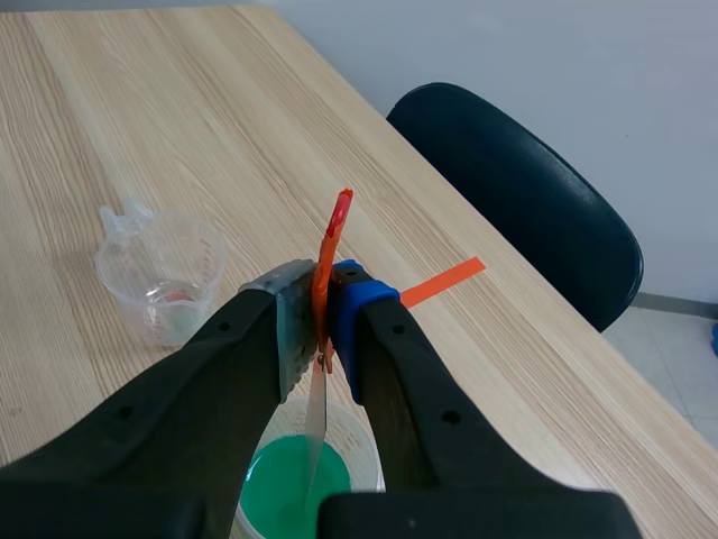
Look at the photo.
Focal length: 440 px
1. The spot at pixel (x=679, y=368) and the spot at pixel (x=635, y=191): which is further from the camera? Use a full sentence.
Of the spot at pixel (x=679, y=368) and the spot at pixel (x=635, y=191), the one with the larger depth is the spot at pixel (x=679, y=368).
2. The spot at pixel (x=629, y=157) and the spot at pixel (x=348, y=391): distance? Use a full sentence.
Between the spot at pixel (x=629, y=157) and the spot at pixel (x=348, y=391), the distance is 1.038 m.
3. Give me the depth of the spot at pixel (x=348, y=391). Use a full sentence.
The distance between the lens and the spot at pixel (x=348, y=391) is 0.389 m.
4. Has the spot at pixel (x=530, y=450) got more than 0.8 m of space between it and the camera?
no
5. The spot at pixel (x=629, y=157) and the spot at pixel (x=272, y=149): which one is nearer to the camera? Use a full sentence.
In this photo, of the spot at pixel (x=629, y=157) and the spot at pixel (x=272, y=149), the one closer to the camera is the spot at pixel (x=272, y=149).
6. Camera-to-spot at pixel (x=578, y=158) range? Use a full sentence.
The camera's distance to the spot at pixel (x=578, y=158) comes out to 1.082 m.
7. how far is the spot at pixel (x=530, y=450) from the spot at pixel (x=635, y=191) in real life
Use a full sentence.
distance from the spot at pixel (x=635, y=191) to the spot at pixel (x=530, y=450) is roughly 1.023 m
